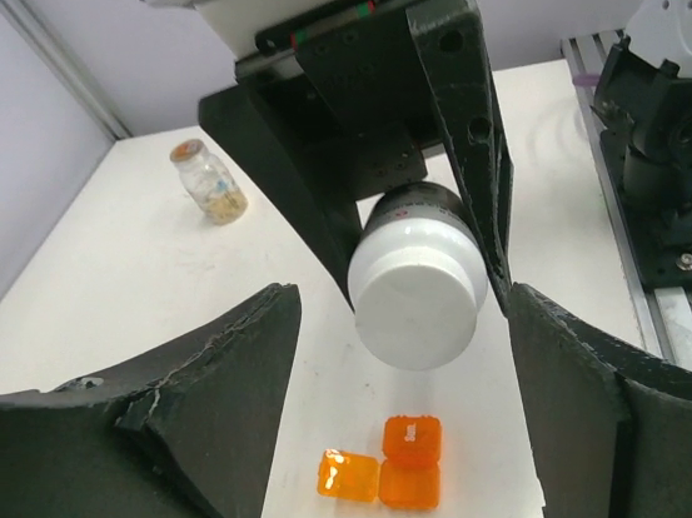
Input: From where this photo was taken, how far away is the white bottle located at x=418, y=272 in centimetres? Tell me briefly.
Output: Its depth is about 15.0 cm.
